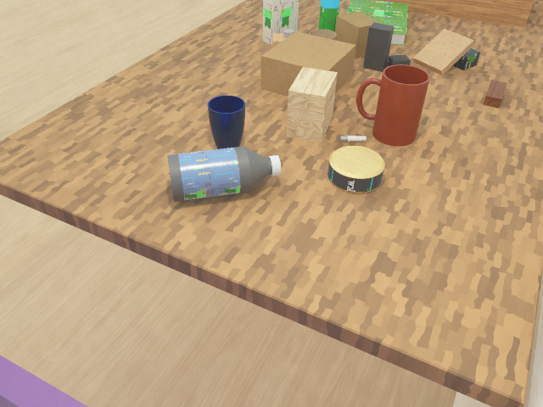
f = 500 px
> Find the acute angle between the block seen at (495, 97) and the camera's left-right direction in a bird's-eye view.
64 degrees
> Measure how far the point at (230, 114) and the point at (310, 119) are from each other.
15 cm
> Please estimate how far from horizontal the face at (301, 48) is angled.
0 degrees
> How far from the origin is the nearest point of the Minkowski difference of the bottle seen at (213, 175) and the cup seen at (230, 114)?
5 cm
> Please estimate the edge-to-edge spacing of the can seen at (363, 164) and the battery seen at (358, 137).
6 cm
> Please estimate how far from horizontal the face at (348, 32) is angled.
90 degrees
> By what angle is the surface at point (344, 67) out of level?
90 degrees
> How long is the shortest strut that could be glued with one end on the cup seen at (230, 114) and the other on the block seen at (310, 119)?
8 cm
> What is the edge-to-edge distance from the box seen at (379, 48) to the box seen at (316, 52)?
5 cm
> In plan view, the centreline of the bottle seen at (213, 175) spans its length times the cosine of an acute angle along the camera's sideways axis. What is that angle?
14 degrees
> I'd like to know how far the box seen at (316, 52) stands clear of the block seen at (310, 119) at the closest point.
3 cm
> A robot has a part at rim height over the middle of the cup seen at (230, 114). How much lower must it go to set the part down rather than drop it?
8 cm
